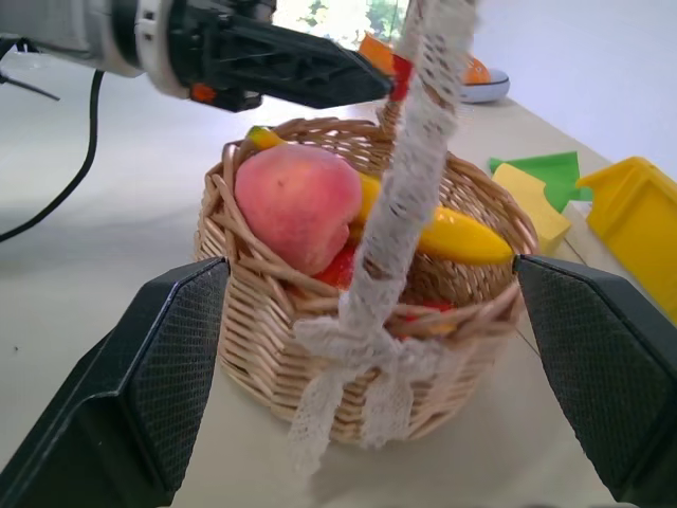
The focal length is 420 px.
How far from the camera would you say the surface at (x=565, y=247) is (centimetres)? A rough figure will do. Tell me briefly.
The depth of the surface at (x=565, y=247) is 41 centimetres.
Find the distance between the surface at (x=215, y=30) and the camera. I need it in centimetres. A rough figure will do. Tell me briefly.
In this image, the depth of the surface at (x=215, y=30) is roughly 18 centimetres.
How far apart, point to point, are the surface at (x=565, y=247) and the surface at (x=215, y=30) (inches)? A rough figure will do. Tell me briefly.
From the surface at (x=565, y=247) to the surface at (x=215, y=30) it is 14 inches.
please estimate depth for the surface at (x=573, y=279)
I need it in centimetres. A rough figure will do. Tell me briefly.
In camera coordinates, the surface at (x=573, y=279) has a depth of 8 centimetres.
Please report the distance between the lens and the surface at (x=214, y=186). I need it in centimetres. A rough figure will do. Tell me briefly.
The estimated depth of the surface at (x=214, y=186) from the camera is 20 centimetres.
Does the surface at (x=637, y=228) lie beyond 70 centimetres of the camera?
No.
